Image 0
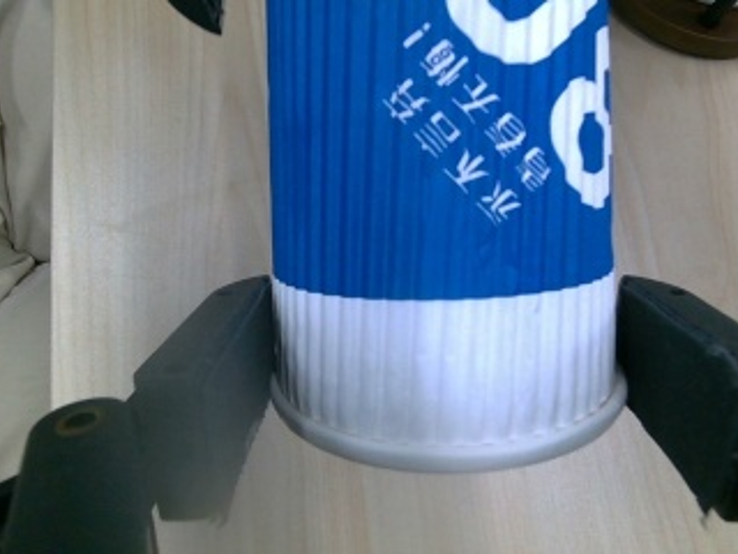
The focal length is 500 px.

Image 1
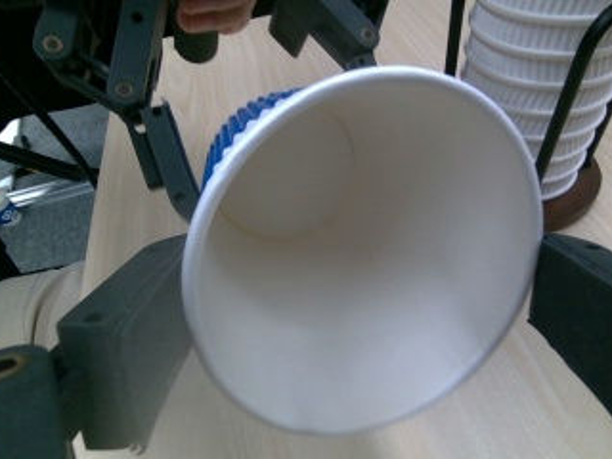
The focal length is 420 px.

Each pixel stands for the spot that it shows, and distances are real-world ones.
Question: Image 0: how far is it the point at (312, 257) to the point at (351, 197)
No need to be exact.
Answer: ~0.01 meters

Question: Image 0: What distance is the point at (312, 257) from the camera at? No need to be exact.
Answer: ~0.07 meters

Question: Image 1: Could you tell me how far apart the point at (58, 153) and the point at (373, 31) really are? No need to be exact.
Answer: ~1.59 meters

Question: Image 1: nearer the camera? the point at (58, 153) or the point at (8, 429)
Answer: the point at (8, 429)

